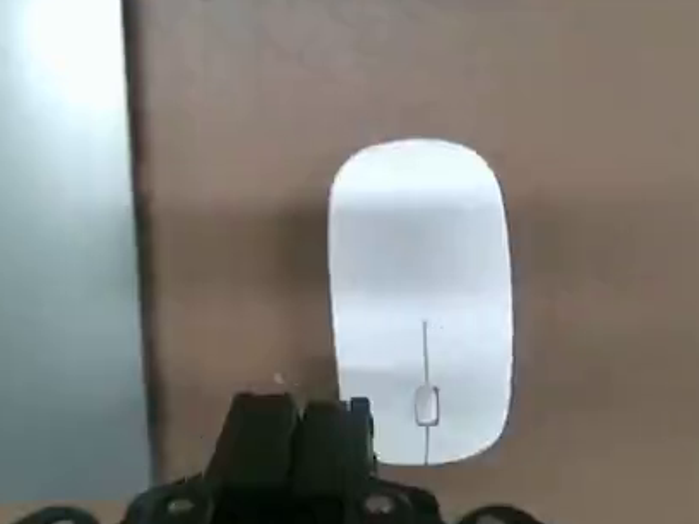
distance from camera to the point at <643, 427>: 243 millimetres.
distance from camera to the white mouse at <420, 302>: 215 millimetres.
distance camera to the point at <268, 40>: 214 millimetres.
